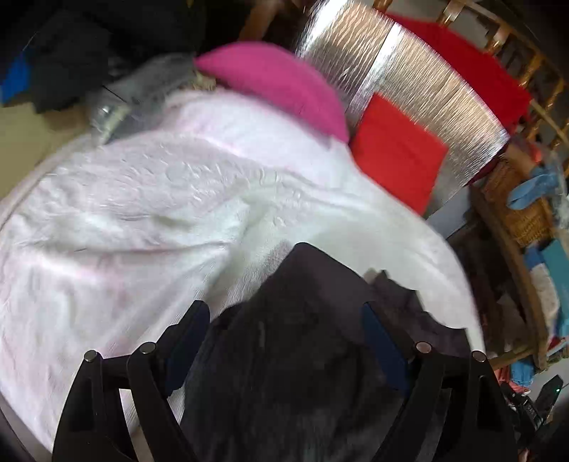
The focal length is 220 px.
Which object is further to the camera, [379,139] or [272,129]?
[379,139]

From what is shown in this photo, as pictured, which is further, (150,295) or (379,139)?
(379,139)

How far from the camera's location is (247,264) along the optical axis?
25.3 cm

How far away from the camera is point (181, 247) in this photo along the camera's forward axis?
0.718 feet

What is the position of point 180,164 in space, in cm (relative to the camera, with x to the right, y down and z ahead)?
(-17.0, -13.2, 31.5)

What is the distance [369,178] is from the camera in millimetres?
625

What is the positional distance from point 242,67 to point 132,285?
44.5 centimetres

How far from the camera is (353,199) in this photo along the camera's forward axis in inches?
18.44

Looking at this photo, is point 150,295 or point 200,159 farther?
point 200,159

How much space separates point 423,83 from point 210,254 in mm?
933

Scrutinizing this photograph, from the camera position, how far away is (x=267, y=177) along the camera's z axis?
1.223 ft

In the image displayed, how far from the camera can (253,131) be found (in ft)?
1.349

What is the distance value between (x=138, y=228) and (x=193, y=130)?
295mm

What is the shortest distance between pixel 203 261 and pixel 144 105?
0.360 m

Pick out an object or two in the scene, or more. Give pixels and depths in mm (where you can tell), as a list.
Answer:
- silver foil panel (420, 79)
- pink pillow (277, 82): 357 mm
- large dark garment (305, 341)
- wicker basket (519, 210)
- red cushion (394, 159): 639 mm
- white bed cover (141, 220): 219 mm

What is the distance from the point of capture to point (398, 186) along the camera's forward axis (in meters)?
0.643

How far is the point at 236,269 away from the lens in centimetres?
24.1

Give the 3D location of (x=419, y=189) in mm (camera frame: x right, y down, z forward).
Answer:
(488, -196, 657)
